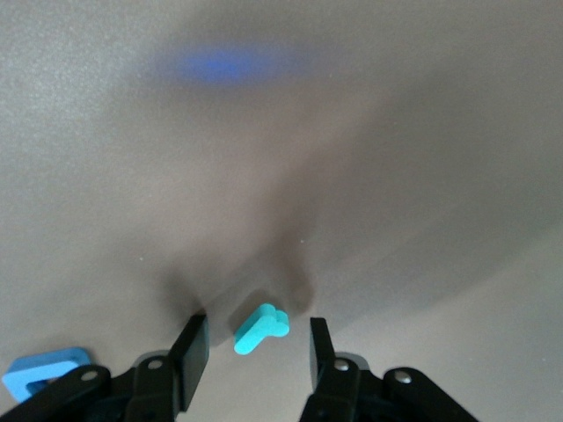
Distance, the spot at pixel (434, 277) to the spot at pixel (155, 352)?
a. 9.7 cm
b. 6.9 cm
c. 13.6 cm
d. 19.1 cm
c
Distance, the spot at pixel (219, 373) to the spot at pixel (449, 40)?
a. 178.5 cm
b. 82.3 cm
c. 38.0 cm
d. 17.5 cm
d
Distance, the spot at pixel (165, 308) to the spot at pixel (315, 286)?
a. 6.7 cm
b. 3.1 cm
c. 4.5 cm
a
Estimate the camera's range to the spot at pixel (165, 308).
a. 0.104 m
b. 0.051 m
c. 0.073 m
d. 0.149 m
d
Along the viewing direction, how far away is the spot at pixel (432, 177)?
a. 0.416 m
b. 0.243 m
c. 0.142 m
c
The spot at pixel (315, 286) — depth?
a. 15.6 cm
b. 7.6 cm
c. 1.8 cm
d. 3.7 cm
a
